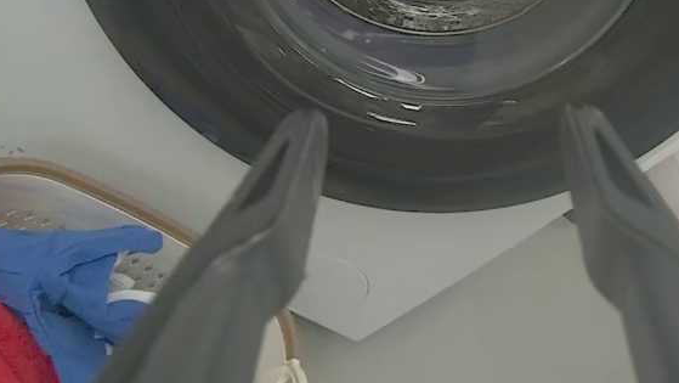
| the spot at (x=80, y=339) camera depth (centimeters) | 47.3 |
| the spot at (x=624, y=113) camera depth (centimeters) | 44.2 |
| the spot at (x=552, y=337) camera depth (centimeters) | 112.4 |
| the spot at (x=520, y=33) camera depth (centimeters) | 47.6 |
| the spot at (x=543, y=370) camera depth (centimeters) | 105.0 |
